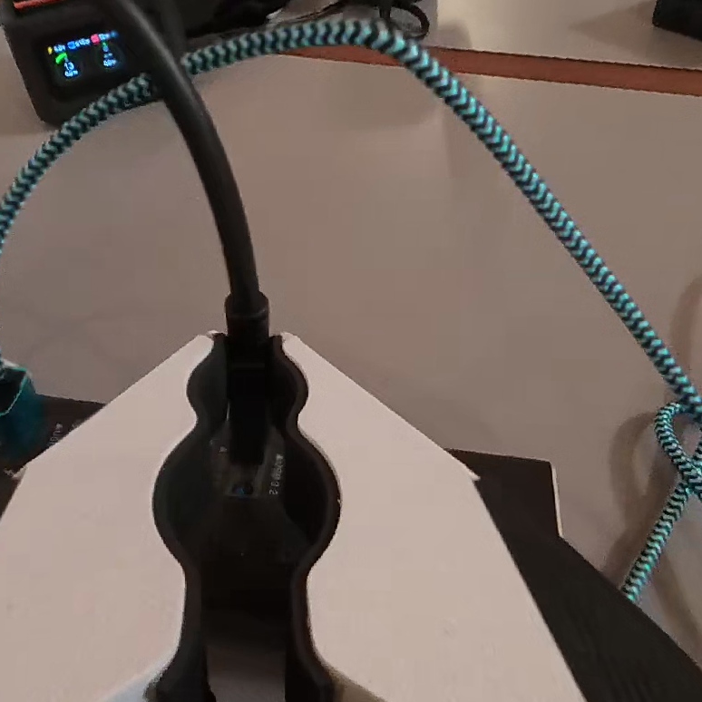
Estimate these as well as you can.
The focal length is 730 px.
Input: So how far away from us is the black USB plug seen at [247, 412] in this picture? A rough figure will do. Don't use digits.
Output: one hundred forty millimetres
Input: Tell me the distance from the camera to the lit screen seen at [82, 59]. A rough figure will do. Don't use digits.
Output: three hundred eighteen millimetres
Input: I'd like the distance from the camera to the point at [116, 141]. A rough figure will do. Don't use digits.
Output: three hundred twenty-seven millimetres
Input: Tell me how far it is between the black USB plug seen at [247, 412] and the point at [160, 517]. A rough figure will do. Don't use digits.
Output: fifty-three millimetres
Input: As seen in the photo, which lies farther from the camera: the point at [619, 429] or the point at [349, 56]?
Output: the point at [349, 56]
